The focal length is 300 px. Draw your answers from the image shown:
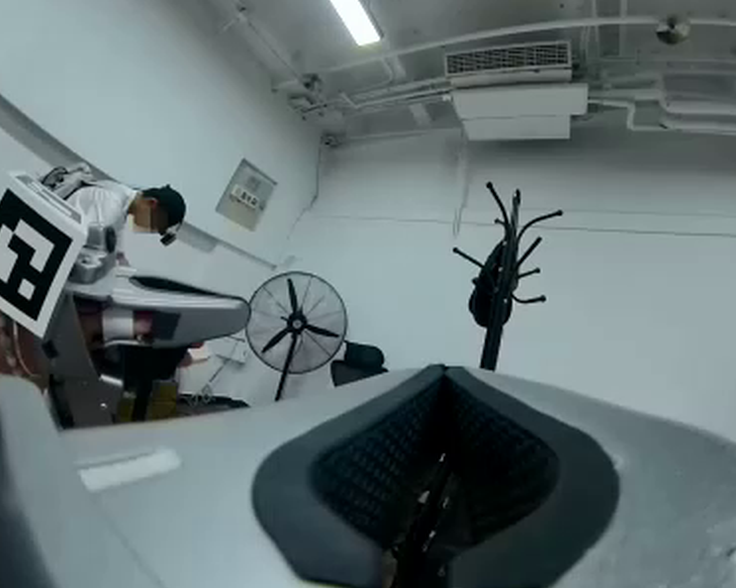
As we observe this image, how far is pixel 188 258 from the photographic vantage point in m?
2.438

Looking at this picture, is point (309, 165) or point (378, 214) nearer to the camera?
point (378, 214)

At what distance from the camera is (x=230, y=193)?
8.216 feet

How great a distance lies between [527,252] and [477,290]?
204 millimetres

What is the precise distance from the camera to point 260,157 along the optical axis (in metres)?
2.600

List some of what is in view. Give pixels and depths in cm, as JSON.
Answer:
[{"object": "rack", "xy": [497, 288], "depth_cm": 85.1}]

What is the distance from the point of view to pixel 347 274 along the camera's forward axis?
2.604m

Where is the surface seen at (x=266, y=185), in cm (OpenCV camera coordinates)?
(-99.3, -97.7, 272.8)

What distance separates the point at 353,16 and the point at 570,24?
1268 mm

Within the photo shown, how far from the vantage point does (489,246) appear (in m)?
1.985

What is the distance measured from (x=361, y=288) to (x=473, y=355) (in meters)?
1.054

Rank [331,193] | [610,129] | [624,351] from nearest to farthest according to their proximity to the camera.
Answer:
[624,351] < [610,129] < [331,193]

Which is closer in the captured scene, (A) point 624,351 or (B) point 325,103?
(A) point 624,351

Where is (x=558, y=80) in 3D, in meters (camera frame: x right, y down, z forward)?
(1.119, -1.279, 1.254)

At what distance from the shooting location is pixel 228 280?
8.981ft

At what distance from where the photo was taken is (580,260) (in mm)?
1600

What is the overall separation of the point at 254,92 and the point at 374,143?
1278 mm

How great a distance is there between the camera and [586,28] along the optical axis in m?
1.009
